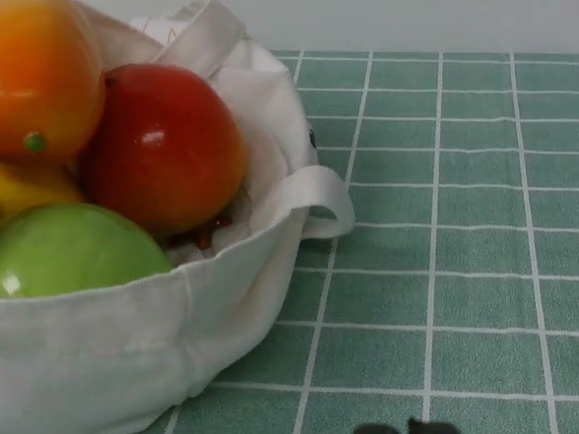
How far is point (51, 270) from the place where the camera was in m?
0.304

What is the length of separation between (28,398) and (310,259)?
0.541ft

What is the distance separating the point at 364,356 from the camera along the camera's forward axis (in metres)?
0.373

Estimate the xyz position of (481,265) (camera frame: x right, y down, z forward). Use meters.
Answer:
(0.092, 0.023, 0.422)

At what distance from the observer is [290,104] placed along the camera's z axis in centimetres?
44.7

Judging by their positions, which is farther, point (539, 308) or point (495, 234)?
point (495, 234)

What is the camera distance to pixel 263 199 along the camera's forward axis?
0.409 meters

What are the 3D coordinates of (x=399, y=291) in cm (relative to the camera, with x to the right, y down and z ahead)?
(5.1, 3.5, 40.9)

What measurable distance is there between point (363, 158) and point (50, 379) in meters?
0.261

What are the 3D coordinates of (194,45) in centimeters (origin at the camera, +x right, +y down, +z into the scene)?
(-4.7, -8.5, 45.8)

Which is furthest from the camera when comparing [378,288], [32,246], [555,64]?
[555,64]

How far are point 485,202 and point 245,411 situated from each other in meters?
0.188

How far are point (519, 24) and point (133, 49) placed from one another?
11.42 inches

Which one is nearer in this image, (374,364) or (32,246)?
(32,246)

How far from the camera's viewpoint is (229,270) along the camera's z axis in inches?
12.51

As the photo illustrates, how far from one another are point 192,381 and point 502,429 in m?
0.119

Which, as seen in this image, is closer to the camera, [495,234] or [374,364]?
[374,364]

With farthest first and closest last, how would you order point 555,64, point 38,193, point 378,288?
point 555,64
point 378,288
point 38,193

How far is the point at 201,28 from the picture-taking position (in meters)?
0.461

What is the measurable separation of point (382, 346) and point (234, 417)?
0.071m

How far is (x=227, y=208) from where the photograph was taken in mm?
432

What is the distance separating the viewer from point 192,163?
0.395 m

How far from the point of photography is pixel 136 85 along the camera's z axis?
39.4cm
